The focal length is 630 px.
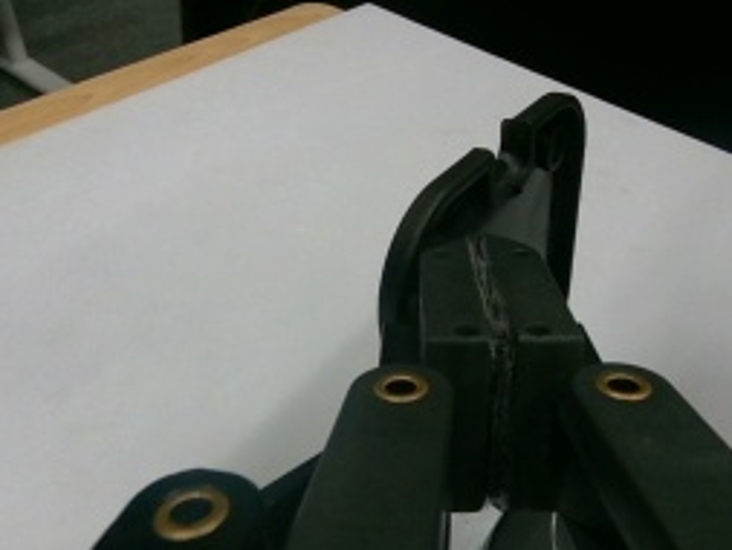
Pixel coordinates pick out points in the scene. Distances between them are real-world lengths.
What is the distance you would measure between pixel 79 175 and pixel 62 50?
155.2 centimetres

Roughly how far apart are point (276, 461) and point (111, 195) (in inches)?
6.97

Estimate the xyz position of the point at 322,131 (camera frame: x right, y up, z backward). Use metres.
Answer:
(-0.026, 0.089, -0.398)

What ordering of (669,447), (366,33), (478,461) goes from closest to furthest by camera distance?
(669,447), (478,461), (366,33)

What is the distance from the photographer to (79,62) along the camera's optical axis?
5.387 feet

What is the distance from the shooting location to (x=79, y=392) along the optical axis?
0.248 meters

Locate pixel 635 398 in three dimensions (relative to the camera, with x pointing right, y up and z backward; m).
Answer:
(0.032, -0.014, -0.070)

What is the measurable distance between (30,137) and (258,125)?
0.407ft

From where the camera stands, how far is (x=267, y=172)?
1.188ft

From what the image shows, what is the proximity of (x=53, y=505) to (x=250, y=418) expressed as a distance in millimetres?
70

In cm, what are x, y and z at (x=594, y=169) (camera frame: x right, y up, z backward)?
(14.7, 6.8, -39.3)

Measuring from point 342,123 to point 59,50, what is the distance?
5.069 ft

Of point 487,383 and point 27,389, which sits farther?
point 27,389

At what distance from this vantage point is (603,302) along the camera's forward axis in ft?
1.015

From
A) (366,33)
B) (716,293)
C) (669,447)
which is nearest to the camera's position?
(669,447)

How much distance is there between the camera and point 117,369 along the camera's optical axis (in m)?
0.258

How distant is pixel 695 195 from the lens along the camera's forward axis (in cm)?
38.1

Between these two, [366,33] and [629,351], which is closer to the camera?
[629,351]

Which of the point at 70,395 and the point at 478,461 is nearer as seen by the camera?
the point at 478,461

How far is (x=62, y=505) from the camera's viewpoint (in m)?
0.216

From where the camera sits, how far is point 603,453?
6.4 cm

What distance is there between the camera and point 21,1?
1.851 m

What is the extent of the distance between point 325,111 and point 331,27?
137 mm
